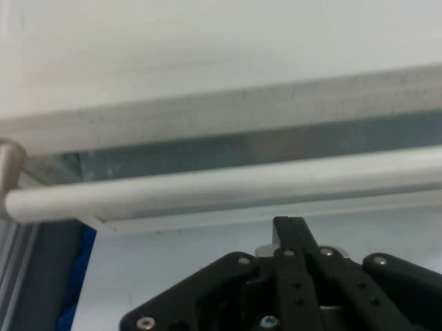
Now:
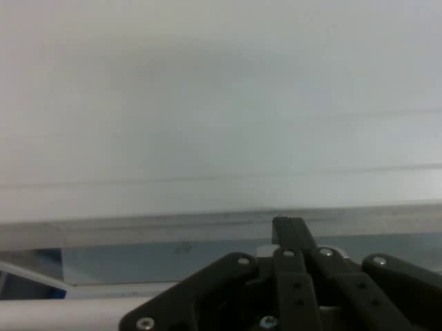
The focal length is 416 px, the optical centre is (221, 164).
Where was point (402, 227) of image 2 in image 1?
[409, 99]
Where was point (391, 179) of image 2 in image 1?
[396, 49]
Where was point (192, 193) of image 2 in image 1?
[210, 77]
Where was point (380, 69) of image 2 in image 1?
out of view
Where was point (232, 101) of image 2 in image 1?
out of view
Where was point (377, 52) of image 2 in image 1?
out of view
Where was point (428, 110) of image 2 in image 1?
out of view
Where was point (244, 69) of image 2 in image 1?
out of view
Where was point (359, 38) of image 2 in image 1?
out of view
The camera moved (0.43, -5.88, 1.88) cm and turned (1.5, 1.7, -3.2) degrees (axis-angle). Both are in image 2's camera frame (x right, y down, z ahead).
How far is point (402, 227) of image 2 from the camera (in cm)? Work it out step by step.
Same point in image 1: (409, 99)
Lens distortion: small
Corrected for the turn = (409, 99) rotated by (-1.5, -1.7, 3.2) degrees = (397, 121)
Shift in y = 121 − 227 = -106 px
Pixels from centre = 121 − 164 = -43 px
Depth = (focal length × move down − pixels from centre × move ahead) / shift = (416 × (-5.88) − (-43) × 1.88) / (-106) = (-2446.08 − (-80.84)) / (-106) = -2365.24 / (-106) = 22.3 cm
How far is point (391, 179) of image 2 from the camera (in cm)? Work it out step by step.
Same point in image 1: (396, 49)
Lens distortion: small
Corrected for the turn = (396, 49) rotated by (-1.5, -1.7, 3.2) degrees = (386, 71)
Shift in y = 71 − 179 = -108 px
Pixels from centre = 71 − 164 = -93 px
Depth = (focal length × move down − pixels from centre × move ahead) / shift = (416 × (-5.88) − (-93) × 1.88) / (-108) = (-2446.08 − (-174.84)) / (-108) = -2271.24 / (-108) = 21.0 cm
